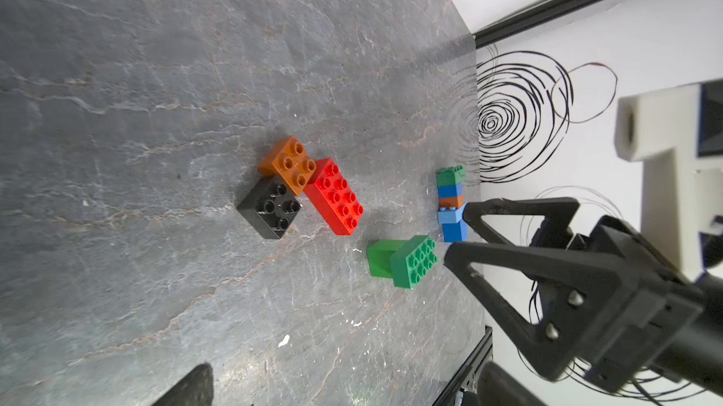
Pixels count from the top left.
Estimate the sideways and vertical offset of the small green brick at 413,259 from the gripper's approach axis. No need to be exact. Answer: In the gripper's own frame, pointing the fingers straight at the small green brick at 413,259 calls for a shift of 7 cm right and 7 cm down.
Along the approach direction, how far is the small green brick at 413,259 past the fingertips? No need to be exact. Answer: To be level with the small green brick at 413,259, the gripper must still advance 16 cm.
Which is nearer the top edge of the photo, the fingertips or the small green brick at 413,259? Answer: The small green brick at 413,259 is nearer the top of the photo than the fingertips.
